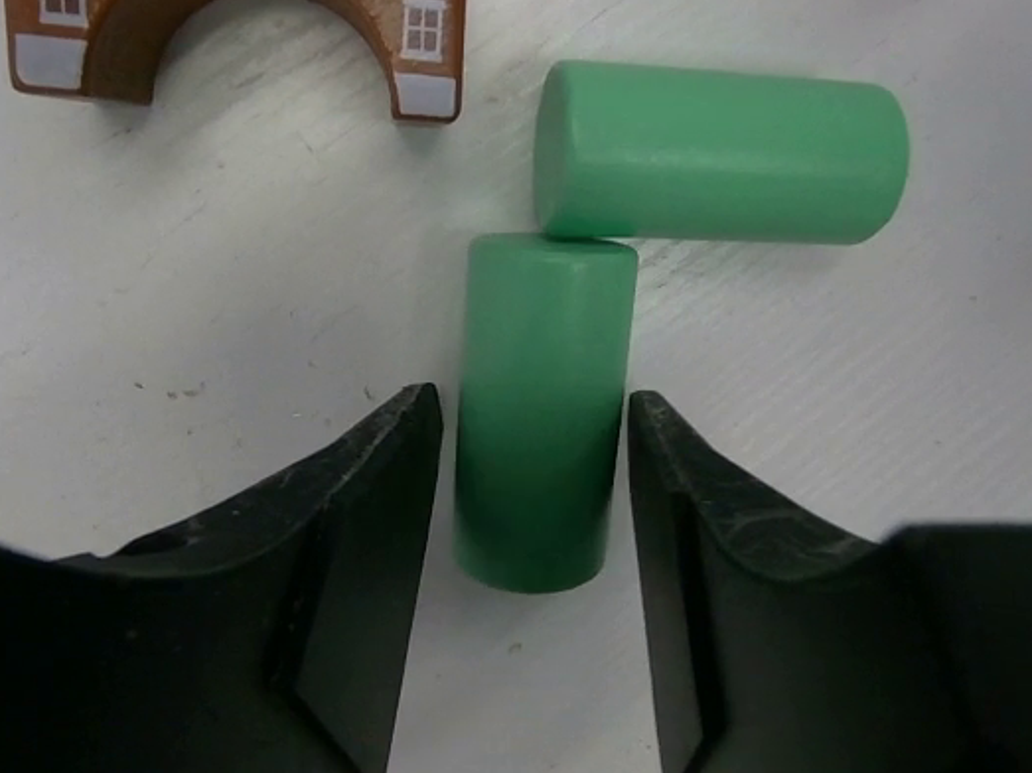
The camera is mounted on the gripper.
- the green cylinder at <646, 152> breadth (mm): 27
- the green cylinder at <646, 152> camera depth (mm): 121
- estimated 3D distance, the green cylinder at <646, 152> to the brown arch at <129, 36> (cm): 7.8
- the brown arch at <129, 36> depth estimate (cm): 11.2
